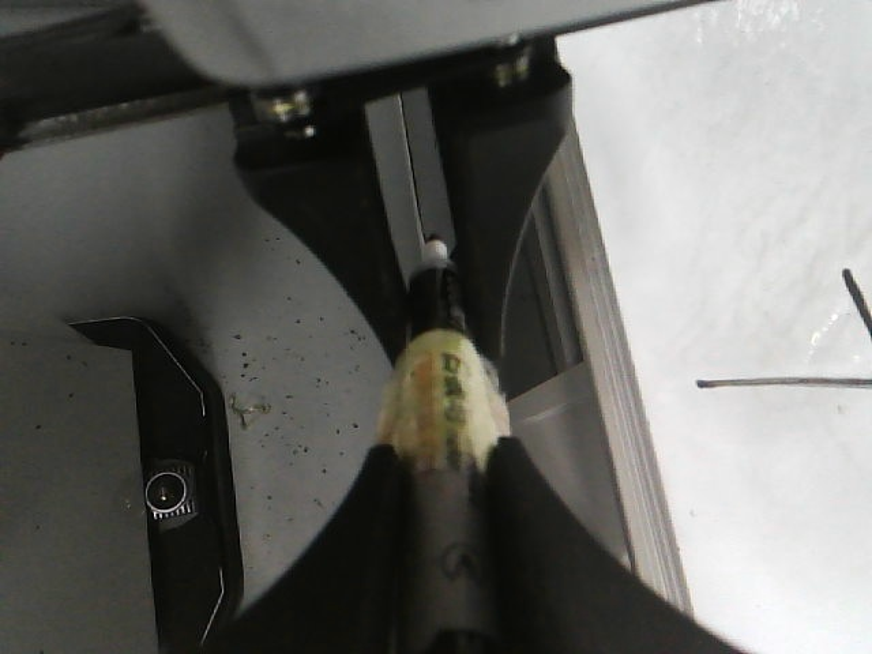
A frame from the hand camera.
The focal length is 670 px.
The yellowish taped wrap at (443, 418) lies at roughly 11cm from the camera.
